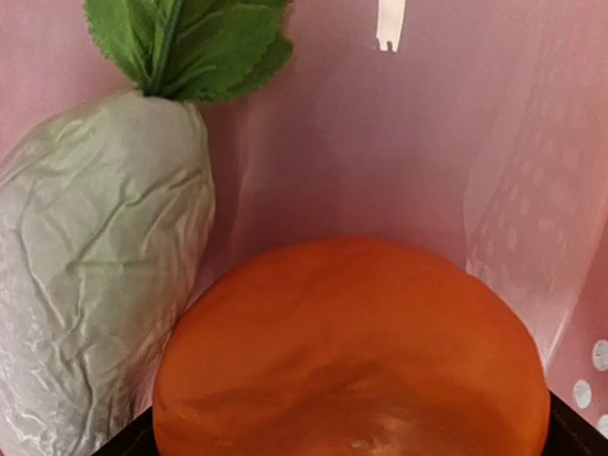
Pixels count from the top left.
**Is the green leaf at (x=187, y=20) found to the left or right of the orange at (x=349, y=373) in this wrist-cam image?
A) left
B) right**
A)

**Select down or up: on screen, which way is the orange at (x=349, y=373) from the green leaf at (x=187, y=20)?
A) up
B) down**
B)

